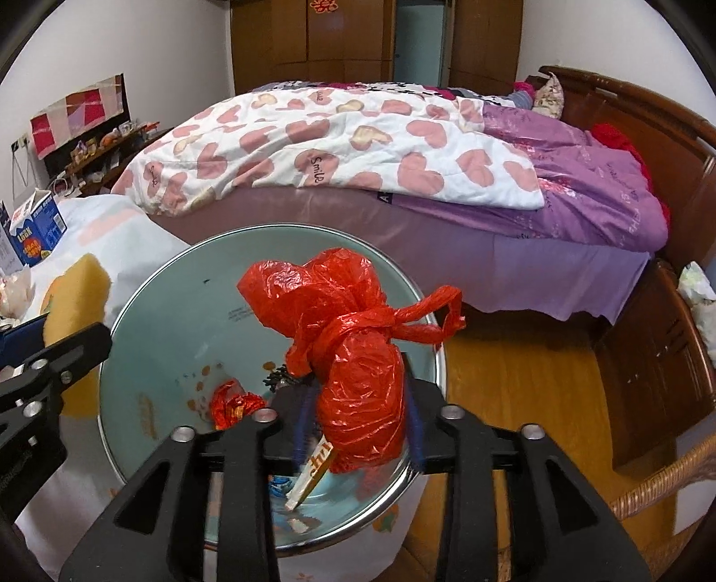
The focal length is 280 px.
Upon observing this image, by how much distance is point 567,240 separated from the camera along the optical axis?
1.734 feet

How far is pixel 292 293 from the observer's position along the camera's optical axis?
94 mm

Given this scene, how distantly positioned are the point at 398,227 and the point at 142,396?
1.902ft

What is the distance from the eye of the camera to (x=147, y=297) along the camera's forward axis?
16.9cm

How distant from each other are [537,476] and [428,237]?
24.04 inches

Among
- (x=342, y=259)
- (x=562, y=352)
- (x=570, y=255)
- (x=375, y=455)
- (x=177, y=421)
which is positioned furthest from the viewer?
(x=562, y=352)

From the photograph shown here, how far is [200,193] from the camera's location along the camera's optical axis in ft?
2.031

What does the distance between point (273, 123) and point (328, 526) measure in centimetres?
84.0

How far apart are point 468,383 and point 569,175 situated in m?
0.654

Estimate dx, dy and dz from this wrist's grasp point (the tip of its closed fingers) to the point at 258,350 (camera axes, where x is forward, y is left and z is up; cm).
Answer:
(16.1, 10.7, -2.6)

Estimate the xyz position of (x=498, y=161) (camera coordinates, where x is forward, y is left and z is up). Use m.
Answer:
(0.551, -0.350, 0.321)

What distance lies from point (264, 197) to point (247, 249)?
18.09 inches

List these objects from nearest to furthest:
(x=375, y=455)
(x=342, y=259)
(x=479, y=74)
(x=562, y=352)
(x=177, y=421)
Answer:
(x=375, y=455) → (x=342, y=259) → (x=177, y=421) → (x=562, y=352) → (x=479, y=74)

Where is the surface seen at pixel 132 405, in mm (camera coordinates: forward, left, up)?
(132, 152, -77)

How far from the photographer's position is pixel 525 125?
31.12 inches

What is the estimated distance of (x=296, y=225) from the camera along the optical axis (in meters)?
0.207

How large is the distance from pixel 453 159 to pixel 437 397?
62.5 centimetres

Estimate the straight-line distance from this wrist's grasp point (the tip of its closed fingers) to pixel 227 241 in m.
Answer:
0.153

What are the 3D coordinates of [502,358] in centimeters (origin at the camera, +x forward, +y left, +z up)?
(79.8, -48.6, -21.3)

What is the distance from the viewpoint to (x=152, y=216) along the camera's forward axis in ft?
2.177

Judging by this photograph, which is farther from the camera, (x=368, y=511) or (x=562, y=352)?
(x=562, y=352)

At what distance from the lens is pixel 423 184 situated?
1.810ft

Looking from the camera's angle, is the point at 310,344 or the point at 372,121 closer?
the point at 310,344

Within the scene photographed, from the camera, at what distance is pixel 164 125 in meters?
1.962

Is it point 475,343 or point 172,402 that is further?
point 475,343

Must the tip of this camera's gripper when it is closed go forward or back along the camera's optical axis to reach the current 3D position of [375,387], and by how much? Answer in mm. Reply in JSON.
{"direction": "back", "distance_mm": 42}

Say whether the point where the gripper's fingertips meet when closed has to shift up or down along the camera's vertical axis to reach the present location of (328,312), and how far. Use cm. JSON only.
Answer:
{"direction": "up", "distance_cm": 3.0}
